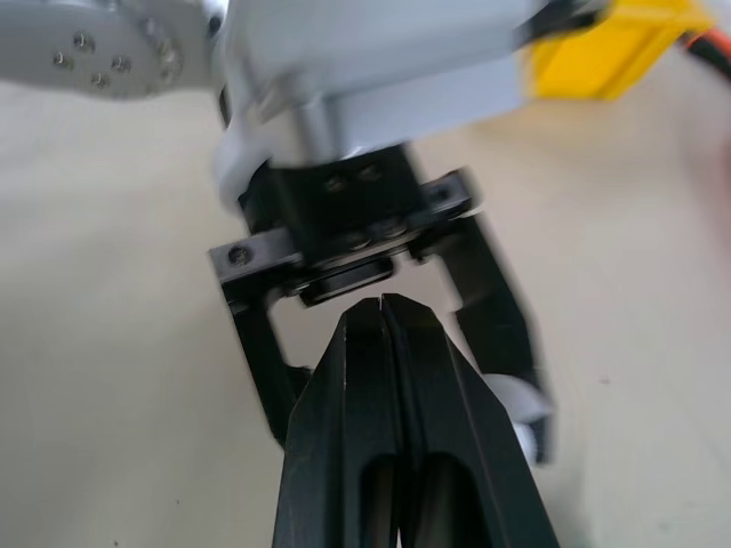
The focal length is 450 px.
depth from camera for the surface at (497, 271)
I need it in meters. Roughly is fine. about 0.14 meters
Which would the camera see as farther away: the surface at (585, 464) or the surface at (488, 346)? the surface at (585, 464)
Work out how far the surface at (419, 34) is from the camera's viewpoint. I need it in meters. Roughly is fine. about 0.08 meters
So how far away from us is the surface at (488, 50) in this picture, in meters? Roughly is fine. about 0.08 meters
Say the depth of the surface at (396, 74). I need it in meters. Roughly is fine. about 0.08 meters
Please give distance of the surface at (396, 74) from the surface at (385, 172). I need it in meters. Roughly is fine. about 0.05 meters
